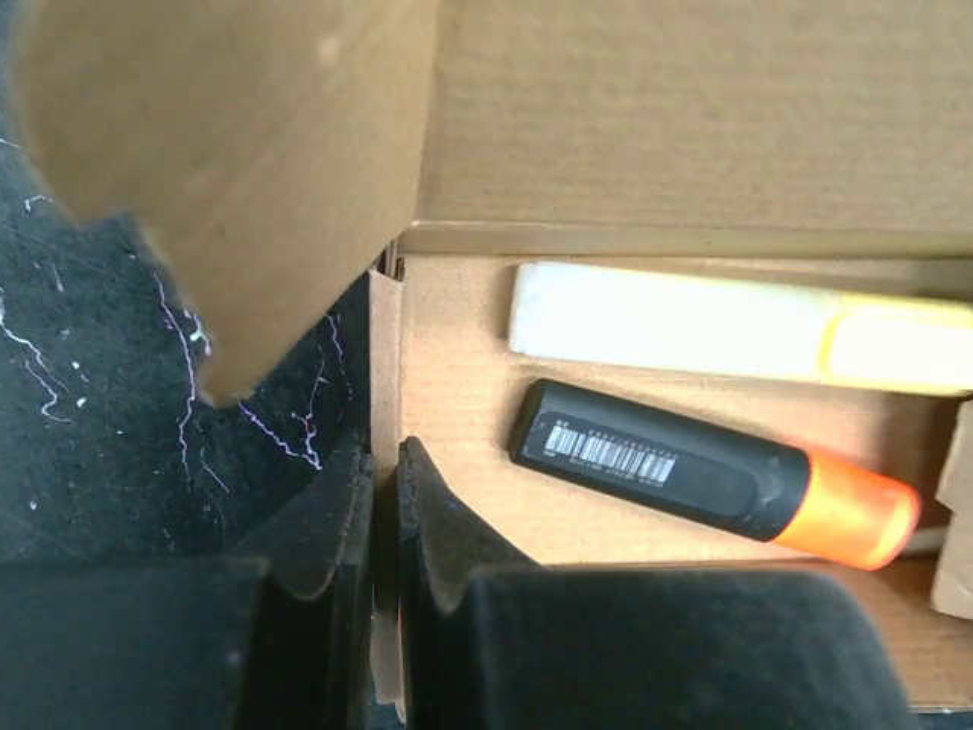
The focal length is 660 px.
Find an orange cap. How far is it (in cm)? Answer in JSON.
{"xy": [849, 510], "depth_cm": 16.3}
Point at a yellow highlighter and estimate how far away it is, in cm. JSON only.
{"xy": [751, 327], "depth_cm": 15.1}
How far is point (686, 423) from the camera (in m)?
0.160
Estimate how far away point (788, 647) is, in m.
0.031
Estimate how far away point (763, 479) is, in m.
0.160
